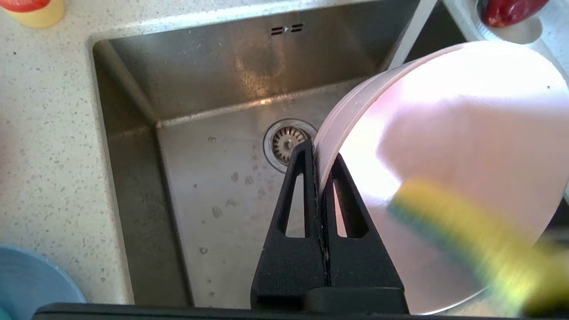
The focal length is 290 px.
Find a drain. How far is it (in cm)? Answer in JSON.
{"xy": [289, 131], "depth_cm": 54.6}
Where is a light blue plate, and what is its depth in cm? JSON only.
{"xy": [36, 283], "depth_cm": 24.8}
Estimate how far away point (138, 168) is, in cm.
38.3
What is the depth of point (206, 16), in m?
0.36
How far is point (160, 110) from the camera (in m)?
0.49
